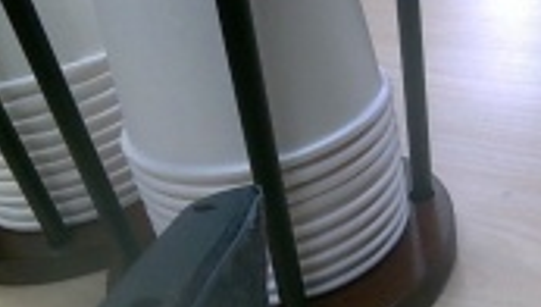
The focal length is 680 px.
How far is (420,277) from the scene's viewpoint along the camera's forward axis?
0.601 feet

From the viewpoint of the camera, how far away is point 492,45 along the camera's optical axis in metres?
0.342

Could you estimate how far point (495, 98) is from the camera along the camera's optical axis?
290 millimetres

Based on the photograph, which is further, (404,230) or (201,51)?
(404,230)

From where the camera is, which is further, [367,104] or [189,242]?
[367,104]

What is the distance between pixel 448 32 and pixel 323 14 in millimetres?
223

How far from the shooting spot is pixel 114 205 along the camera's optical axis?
0.209m

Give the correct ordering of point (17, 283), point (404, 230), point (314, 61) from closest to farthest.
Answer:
point (314, 61) < point (404, 230) < point (17, 283)

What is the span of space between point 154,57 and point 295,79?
0.105ft

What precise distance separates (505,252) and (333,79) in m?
0.080

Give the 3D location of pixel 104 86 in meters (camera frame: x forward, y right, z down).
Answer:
(0.238, -0.052, -0.022)

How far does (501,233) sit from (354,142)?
6.8 centimetres

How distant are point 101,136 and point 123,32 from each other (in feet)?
0.262

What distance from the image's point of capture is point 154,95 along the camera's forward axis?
0.169 m

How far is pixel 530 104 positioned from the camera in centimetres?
27.7

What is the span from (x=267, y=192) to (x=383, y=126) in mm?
44

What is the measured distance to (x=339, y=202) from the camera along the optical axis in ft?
0.577

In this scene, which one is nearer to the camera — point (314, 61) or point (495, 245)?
point (314, 61)

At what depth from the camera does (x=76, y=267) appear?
9.52 inches

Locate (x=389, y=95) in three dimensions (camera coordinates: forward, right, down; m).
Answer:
(0.190, 0.034, -0.016)

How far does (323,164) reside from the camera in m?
0.170

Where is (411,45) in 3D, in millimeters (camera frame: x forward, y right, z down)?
(193, 41, -31)

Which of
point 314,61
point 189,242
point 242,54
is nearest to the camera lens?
point 189,242
